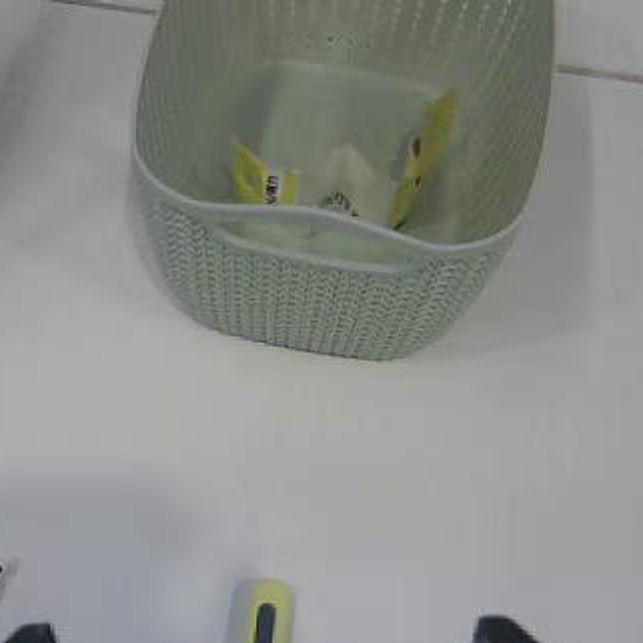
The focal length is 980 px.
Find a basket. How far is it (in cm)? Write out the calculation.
Position in the image: (305, 279)
Endpoints: (137, 179), (531, 179)
Apparent size = 531 - 137 = 394 px
Physical size: about 15.0 cm
Depth = focal length * physical size / apparent size = 980 * 15.0 / 394 = 37.3 cm
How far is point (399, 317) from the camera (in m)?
0.38
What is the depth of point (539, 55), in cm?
41.6
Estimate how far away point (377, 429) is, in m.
0.41
